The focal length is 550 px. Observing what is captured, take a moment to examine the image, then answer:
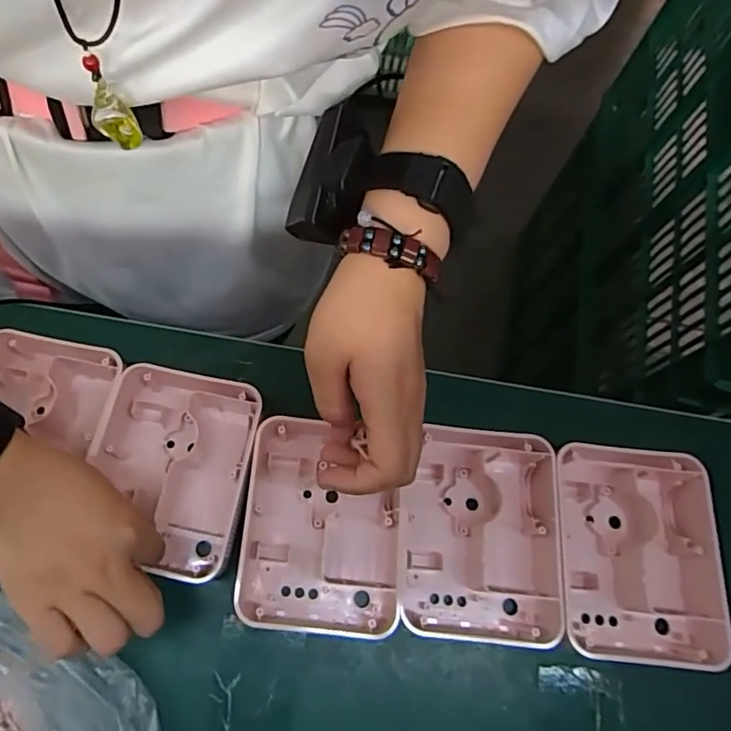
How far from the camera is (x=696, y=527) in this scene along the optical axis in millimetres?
376

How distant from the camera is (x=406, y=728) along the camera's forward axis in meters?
0.353

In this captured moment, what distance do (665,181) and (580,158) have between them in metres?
0.338

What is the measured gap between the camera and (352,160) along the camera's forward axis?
0.935ft

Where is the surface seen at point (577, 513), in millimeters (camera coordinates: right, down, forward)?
(146, 103, 396)

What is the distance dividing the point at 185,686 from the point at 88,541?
127mm

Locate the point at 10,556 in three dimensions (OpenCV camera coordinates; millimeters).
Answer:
(-180, 96, 263)

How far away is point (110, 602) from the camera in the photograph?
0.888 ft

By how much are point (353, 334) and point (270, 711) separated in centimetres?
24.7

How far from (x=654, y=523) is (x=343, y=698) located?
22.9cm

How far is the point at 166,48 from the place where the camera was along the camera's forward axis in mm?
197

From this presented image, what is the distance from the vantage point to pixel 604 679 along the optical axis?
0.363 meters

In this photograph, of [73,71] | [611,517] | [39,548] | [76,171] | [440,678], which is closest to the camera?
[73,71]

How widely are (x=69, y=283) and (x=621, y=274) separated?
68.2cm

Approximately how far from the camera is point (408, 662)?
14.03 inches

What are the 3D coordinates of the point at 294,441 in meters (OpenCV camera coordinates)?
(-0.051, 0.054, 0.384)

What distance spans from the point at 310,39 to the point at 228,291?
235 mm

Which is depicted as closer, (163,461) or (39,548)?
(39,548)

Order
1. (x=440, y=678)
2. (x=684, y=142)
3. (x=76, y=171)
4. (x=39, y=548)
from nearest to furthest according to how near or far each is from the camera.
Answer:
(x=39, y=548) < (x=76, y=171) < (x=440, y=678) < (x=684, y=142)

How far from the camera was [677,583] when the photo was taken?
38.7cm

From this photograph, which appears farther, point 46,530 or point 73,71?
point 46,530

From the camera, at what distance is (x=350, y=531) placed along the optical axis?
37.9cm

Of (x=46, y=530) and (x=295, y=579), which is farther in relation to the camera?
(x=295, y=579)
